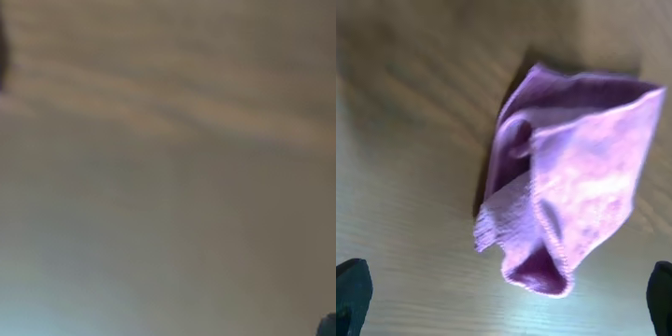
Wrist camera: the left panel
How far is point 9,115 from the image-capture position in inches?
13.51

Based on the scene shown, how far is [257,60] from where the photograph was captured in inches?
12.98

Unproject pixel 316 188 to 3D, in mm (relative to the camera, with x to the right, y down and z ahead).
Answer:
(74, 10, 309)

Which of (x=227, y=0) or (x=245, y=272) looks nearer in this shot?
(x=245, y=272)

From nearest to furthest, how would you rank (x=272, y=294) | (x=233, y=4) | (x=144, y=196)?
(x=272, y=294) → (x=144, y=196) → (x=233, y=4)

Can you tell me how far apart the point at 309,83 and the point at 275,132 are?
32 mm

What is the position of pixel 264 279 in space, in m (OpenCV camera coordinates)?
(0.047, 0.057, 0.301)

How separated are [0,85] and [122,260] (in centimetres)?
14.1

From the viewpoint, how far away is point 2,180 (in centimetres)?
33.3

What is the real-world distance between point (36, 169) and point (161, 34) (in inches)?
4.42

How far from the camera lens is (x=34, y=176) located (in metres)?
0.331

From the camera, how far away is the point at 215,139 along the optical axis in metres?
0.322

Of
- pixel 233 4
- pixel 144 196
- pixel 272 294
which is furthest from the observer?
pixel 233 4

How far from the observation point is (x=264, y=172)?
12.37 inches

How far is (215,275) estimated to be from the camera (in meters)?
0.304

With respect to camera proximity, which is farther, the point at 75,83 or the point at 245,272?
the point at 75,83

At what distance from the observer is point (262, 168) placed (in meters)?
0.315

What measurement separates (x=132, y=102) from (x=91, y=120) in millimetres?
27

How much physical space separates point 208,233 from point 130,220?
0.141ft

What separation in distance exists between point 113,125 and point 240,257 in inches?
4.08

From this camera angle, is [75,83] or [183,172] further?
[75,83]

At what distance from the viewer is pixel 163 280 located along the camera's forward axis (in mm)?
307

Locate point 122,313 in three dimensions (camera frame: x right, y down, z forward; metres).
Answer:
(-0.026, 0.080, 0.305)
